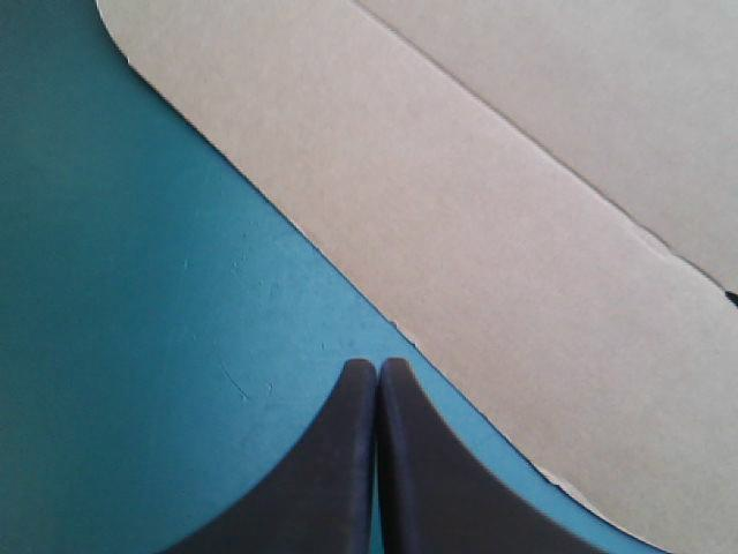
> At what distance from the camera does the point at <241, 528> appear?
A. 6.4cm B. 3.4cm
A. 6.4cm
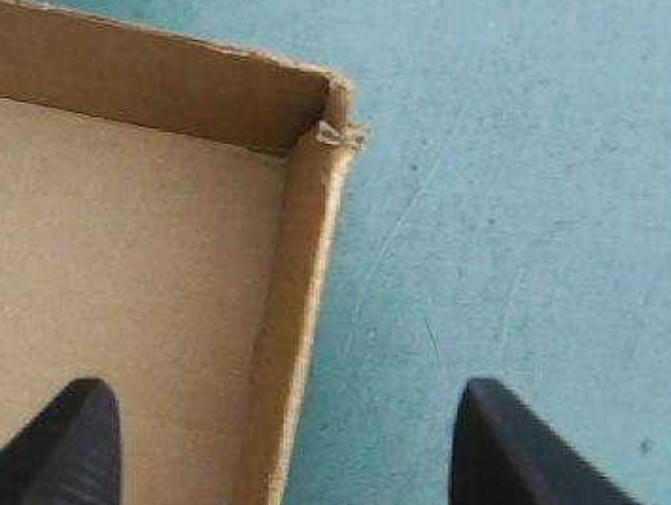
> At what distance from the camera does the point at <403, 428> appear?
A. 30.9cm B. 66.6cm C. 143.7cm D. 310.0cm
A. 30.9cm
